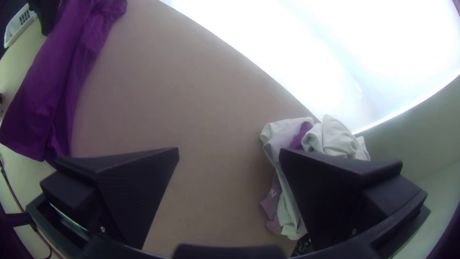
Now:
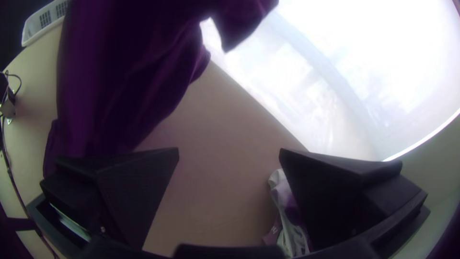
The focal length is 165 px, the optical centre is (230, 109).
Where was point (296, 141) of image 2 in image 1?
[288, 94]
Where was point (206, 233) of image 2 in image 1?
[194, 200]
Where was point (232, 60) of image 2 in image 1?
[214, 20]
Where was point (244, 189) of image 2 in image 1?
[233, 146]
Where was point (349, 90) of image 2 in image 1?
[340, 41]
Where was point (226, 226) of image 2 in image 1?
[217, 190]
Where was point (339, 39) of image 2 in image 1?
out of view
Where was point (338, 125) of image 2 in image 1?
[332, 80]
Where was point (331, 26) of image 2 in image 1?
out of view
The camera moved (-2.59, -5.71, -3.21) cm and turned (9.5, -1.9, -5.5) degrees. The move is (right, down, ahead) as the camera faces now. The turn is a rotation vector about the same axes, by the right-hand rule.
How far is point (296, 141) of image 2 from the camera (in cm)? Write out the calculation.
Same point in image 1: (288, 94)
Lens distortion: too large to triangulate
Depth by eye ≈ 53.9 cm
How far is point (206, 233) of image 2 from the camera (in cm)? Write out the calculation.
Same point in image 1: (194, 200)
Lens distortion: too large to triangulate
Depth by eye ≈ 28.2 cm
